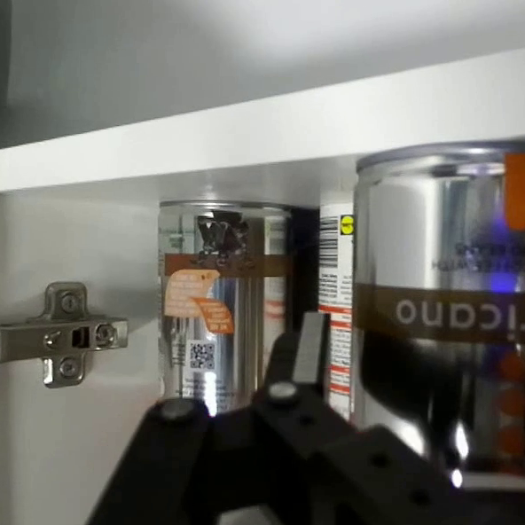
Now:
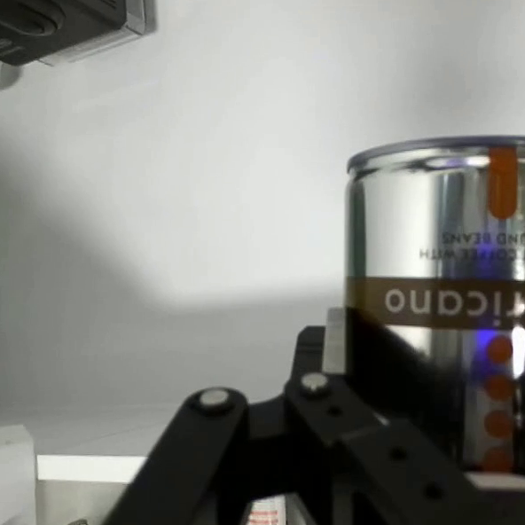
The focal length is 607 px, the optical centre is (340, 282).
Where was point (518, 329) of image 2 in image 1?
moved
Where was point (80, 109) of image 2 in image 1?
out of view
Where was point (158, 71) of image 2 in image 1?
out of view
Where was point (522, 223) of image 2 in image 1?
moved
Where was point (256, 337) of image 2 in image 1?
hidden
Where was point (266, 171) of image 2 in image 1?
out of view
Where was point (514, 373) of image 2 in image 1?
moved
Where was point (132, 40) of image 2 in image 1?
out of view
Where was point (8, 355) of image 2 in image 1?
hidden
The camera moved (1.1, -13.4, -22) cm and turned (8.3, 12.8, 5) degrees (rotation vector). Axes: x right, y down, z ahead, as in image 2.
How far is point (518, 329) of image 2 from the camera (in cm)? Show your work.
Same point in image 1: it moved, so can't triangulate
Depth ≈ 13.8 cm
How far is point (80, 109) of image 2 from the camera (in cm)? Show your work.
Same point in image 1: out of view, so can't triangulate
Depth ≈ 82.7 cm
